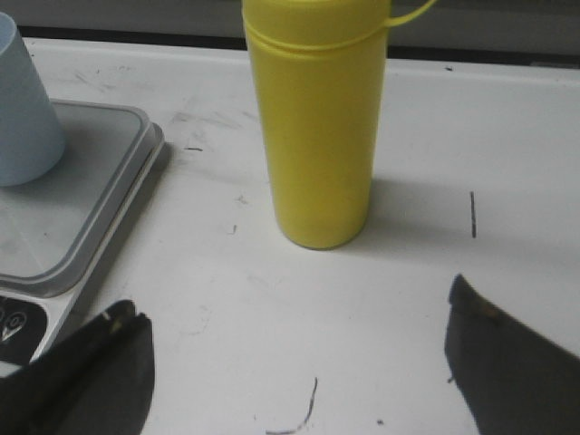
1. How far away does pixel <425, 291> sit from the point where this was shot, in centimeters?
Approximately 26.4 cm.
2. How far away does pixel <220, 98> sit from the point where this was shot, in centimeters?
Approximately 38.9 cm.
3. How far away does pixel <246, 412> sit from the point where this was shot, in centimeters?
Approximately 22.9 cm.
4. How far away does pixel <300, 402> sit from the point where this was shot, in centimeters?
Approximately 23.0 cm.
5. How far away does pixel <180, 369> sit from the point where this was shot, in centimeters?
Approximately 24.5 cm.
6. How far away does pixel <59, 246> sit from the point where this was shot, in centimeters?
Approximately 25.7 cm.
